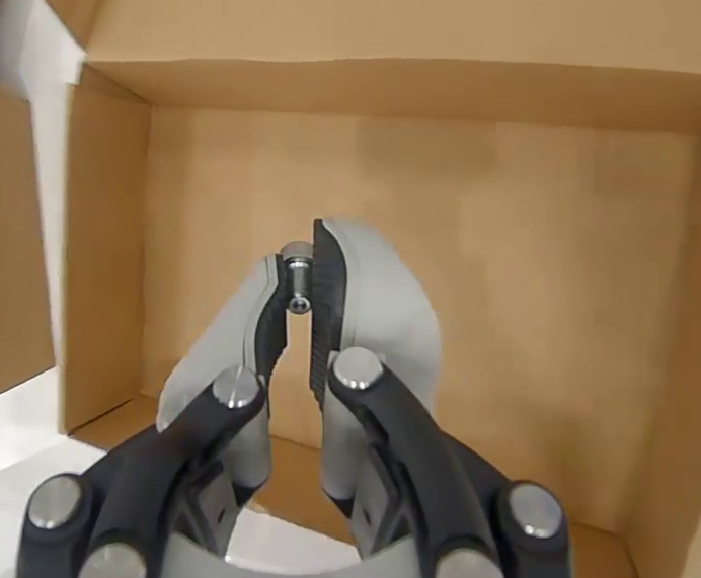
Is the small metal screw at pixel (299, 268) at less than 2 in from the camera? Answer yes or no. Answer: No.
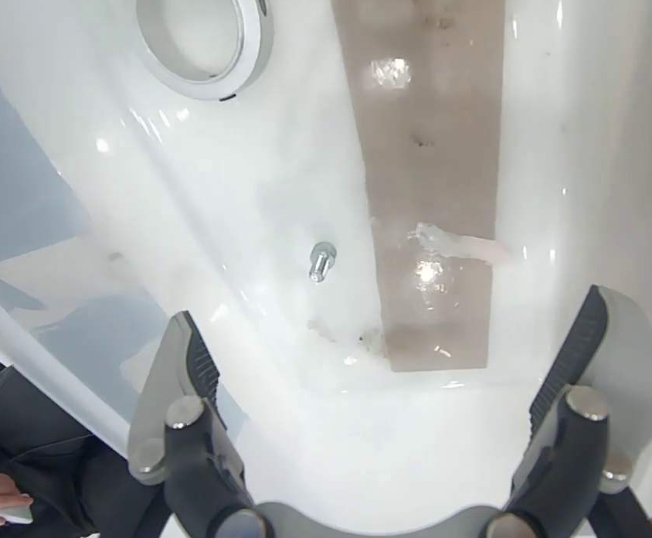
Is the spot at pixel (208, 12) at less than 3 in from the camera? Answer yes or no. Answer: No.
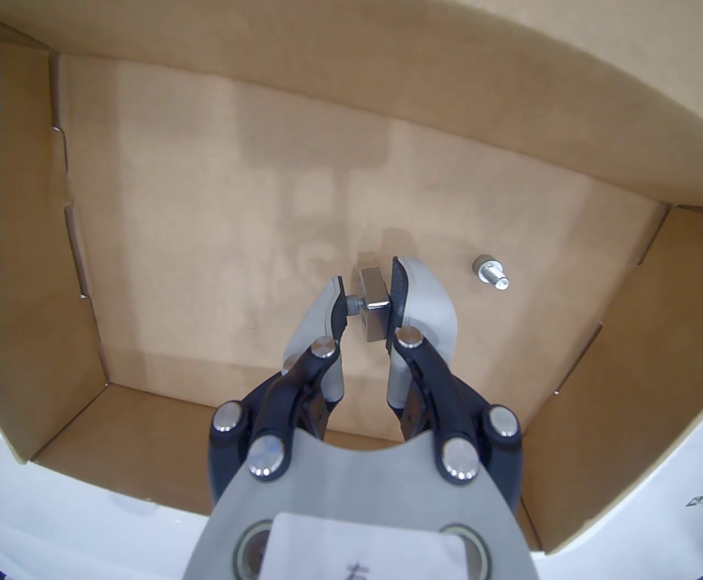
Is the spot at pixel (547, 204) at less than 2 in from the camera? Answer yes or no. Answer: No.
